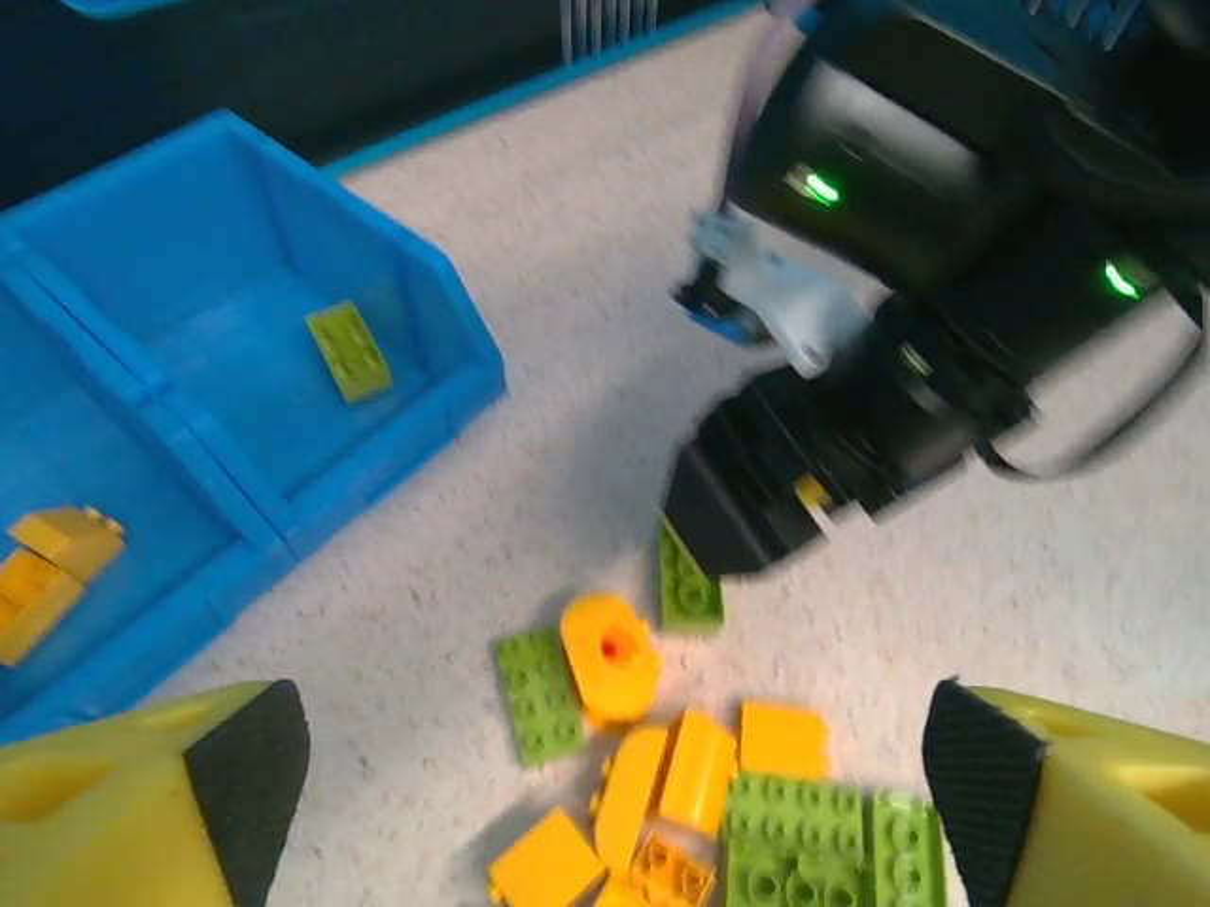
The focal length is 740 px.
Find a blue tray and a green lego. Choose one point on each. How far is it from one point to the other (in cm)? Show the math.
Blue tray: pixel (171, 397), depth ≈ 33.0 cm
Green lego: pixel (539, 688), depth ≈ 36.2 cm
Offset across the image ≈ 21.6 cm
Depth offset = 36.2 − 33.0 = 3.2 cm
Distance = √(offset across the image² + depth offset²) = √(21.6² + 3.2²) = 21.8 cm
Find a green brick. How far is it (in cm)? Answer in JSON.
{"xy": [691, 596], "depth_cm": 38.3}
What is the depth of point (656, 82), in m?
0.701
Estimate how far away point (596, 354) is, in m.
0.501
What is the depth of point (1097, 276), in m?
0.193
